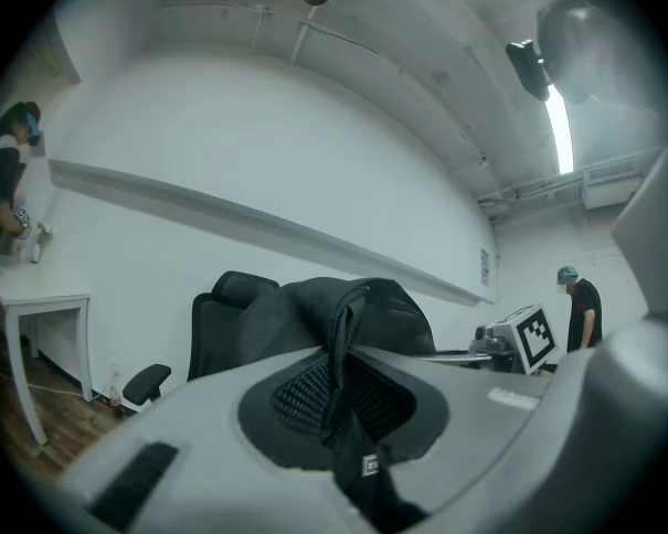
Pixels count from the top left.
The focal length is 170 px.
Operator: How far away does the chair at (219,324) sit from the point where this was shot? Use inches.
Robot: 29.2 inches
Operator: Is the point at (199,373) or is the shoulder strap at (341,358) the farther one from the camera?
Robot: the point at (199,373)
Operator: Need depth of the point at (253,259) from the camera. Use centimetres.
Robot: 93.1 centimetres
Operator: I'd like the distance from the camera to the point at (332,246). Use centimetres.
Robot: 117.9 centimetres
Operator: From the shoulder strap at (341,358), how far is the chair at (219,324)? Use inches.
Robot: 36.2 inches
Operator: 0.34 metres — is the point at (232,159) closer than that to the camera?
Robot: no
